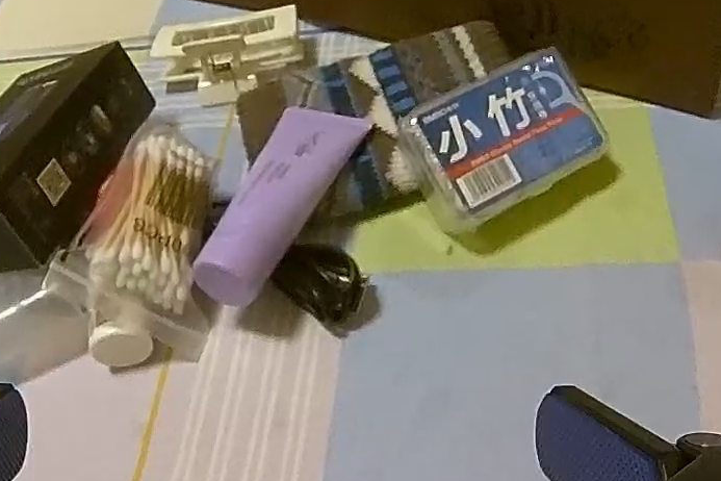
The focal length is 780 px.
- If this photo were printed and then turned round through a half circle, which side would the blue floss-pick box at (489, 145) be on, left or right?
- left
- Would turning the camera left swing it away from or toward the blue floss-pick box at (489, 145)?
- away from
